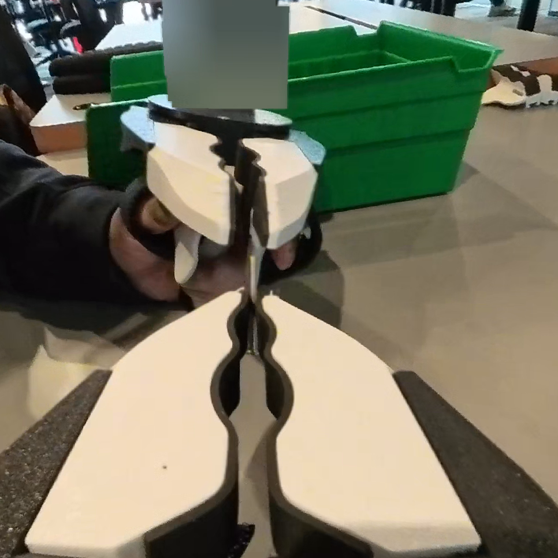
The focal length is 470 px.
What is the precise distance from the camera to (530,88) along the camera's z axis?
1.891 feet

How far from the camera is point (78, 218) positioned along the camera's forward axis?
0.907ft

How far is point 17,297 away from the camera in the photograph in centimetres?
30.9

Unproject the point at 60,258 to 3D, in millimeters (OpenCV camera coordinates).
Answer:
(-136, -11, 283)

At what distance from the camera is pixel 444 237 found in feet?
1.126

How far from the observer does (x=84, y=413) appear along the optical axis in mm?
79

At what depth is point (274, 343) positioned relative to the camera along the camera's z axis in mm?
102

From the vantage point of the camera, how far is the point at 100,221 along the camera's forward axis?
10.66 inches

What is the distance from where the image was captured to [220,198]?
0.150 metres

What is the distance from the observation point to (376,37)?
0.521 metres
